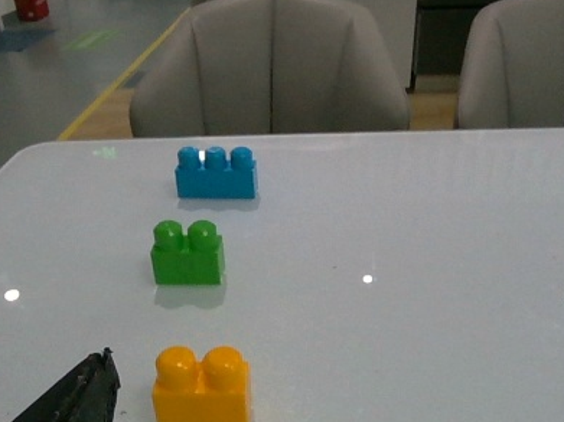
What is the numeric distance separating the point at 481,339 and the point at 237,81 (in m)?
0.72

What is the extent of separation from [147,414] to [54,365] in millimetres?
104

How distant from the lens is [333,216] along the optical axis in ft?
2.18

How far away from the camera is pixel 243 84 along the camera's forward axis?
1.06 m

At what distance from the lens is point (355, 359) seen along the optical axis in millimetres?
456

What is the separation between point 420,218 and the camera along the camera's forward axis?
0.66 metres

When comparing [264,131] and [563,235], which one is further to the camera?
[264,131]

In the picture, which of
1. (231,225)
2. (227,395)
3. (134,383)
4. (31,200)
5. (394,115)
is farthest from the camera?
(394,115)

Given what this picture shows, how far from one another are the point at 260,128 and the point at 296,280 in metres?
0.58

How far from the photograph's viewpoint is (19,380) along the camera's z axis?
1.465 ft

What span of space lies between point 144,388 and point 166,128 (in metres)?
0.65

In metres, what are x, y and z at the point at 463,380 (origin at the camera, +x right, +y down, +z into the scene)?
(0.137, 0.129, 0.431)

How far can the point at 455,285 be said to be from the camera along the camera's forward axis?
21.24 inches

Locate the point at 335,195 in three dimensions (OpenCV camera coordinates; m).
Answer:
(0.066, -0.019, 0.714)

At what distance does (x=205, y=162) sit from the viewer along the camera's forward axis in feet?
2.27

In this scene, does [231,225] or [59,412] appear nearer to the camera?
[59,412]

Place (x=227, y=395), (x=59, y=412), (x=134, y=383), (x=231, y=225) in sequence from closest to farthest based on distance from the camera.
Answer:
(x=59, y=412)
(x=227, y=395)
(x=134, y=383)
(x=231, y=225)

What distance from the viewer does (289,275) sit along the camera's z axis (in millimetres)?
560

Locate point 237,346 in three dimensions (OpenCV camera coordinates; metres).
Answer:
(-0.037, 0.111, 0.471)

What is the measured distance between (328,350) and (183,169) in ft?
1.05

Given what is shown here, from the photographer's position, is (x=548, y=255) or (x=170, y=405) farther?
(x=548, y=255)

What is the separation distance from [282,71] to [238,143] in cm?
23.5

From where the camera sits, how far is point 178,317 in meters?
0.51
